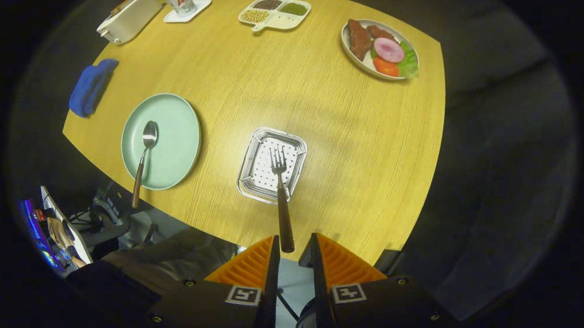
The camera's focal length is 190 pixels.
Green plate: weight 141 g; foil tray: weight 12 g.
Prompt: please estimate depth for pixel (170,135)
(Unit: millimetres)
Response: 331 millimeters.

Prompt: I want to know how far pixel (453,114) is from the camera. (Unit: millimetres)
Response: 397 millimeters.

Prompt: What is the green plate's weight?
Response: 141 g

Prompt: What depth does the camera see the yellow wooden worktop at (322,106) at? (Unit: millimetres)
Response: 344 millimeters.

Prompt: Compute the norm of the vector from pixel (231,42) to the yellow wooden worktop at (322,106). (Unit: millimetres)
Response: 273 millimeters.

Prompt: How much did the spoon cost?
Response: Can't tell from the photo.

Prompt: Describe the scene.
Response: A light wooden table is seen from above, with a gripper's two orange-lined fingers at the bottom edge. On it are a green plate with a spoon, a foil tray with a fork, a plate of food, a divided dish and a blue cloth. The surroundings are mostly dark.

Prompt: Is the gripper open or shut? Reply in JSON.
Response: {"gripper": "open"}

